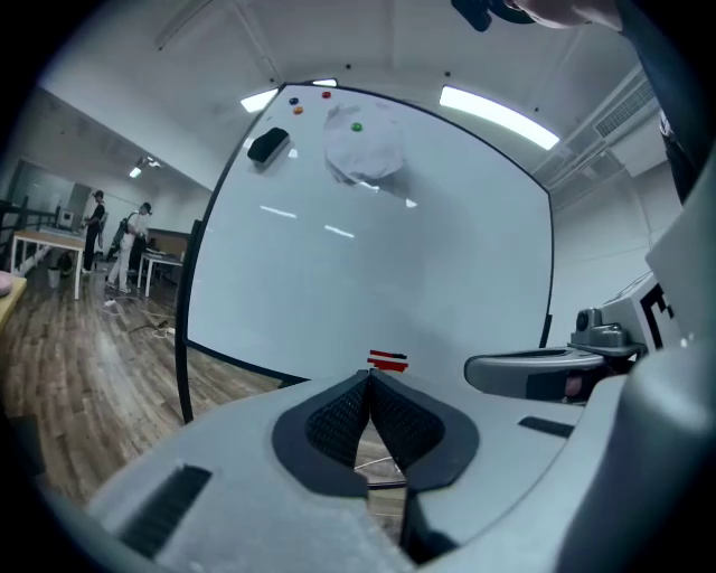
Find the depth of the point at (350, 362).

The point at (350, 362) sits about 15.1 inches away.

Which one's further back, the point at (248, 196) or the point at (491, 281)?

That's the point at (491, 281).

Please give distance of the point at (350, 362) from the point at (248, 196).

That's roughly 19.1 inches.

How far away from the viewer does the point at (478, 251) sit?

I'd estimate 16.9 inches.

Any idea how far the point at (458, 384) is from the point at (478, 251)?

15.8 inches or so.

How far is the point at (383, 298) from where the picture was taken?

The point at (383, 298) sits about 15.5 inches away.

